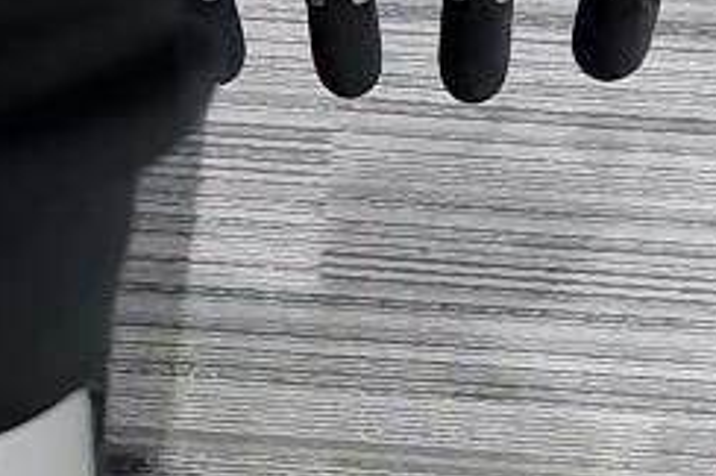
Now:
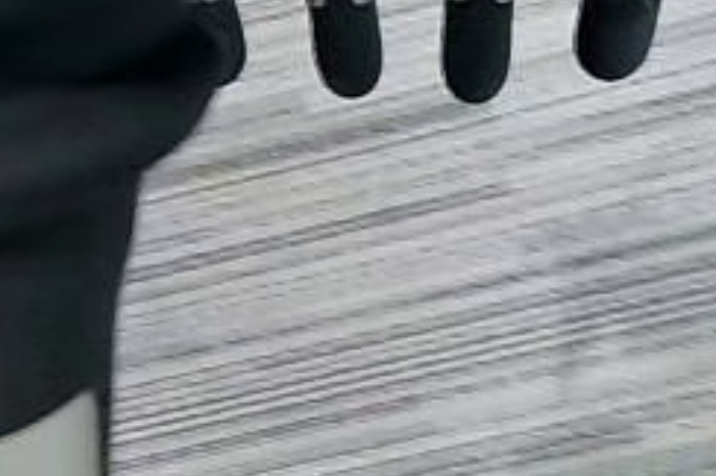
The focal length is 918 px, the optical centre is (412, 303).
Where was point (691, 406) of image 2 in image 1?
out of view
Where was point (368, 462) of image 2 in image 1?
[616, 371]
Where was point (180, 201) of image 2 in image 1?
hidden
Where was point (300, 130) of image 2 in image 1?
hidden
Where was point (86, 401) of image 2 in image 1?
on the gripper
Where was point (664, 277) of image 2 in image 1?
out of view
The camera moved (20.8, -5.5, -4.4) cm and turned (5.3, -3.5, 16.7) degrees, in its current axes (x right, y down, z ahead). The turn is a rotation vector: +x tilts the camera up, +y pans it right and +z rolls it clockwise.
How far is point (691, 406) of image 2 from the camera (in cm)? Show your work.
Same point in image 1: out of view, so can't triangulate
Estimated depth ≈ 59.6 cm
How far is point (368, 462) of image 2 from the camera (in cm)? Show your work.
Same point in image 1: (616, 371)
Lens distortion: small
Corrected for the turn = (616, 371) rotated by (-5.3, 3.5, -16.7) degrees = (701, 386)
Parallax in x = 701 − 368 = 333 px
Pixels from centre = 701 − 412 = 289 px
Depth = (focal length × move right − pixels from centre × move ahead) / parallax = (918 × 20.8 − 289 × (-4.4)) / 333 = (19094.4 − (-1271.6)) / 333 = 20366 / 333 = 61.2 cm
